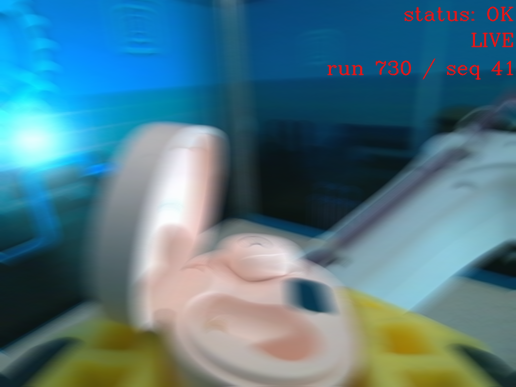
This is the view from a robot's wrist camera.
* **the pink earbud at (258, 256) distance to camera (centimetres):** 8.0
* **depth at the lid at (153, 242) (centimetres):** 7.2
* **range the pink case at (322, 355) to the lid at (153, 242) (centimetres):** 4.3
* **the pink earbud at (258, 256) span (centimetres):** 2.1
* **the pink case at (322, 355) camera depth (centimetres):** 5.3
